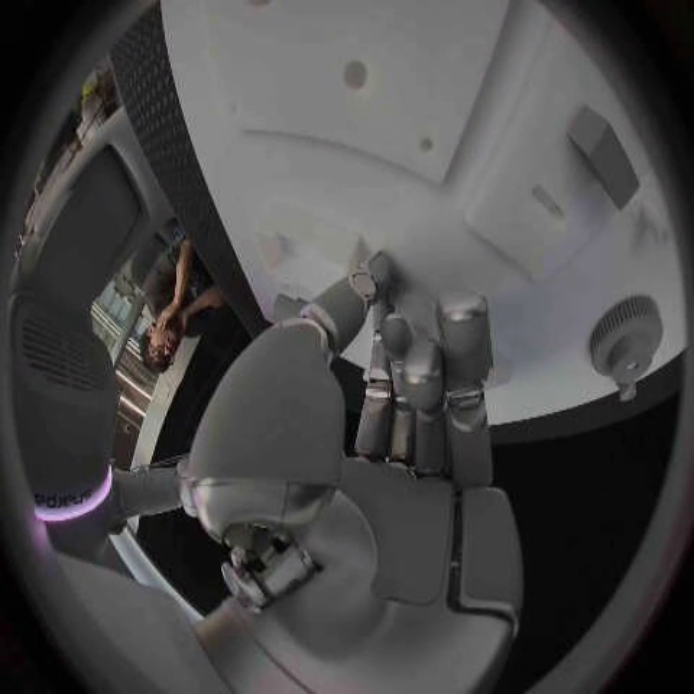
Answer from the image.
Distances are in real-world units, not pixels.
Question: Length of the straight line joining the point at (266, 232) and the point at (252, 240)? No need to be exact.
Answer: My estimate is 60mm.

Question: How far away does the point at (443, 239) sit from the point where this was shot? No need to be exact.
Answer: I'd say 91mm.

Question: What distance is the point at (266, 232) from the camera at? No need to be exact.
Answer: 110mm, roughly.

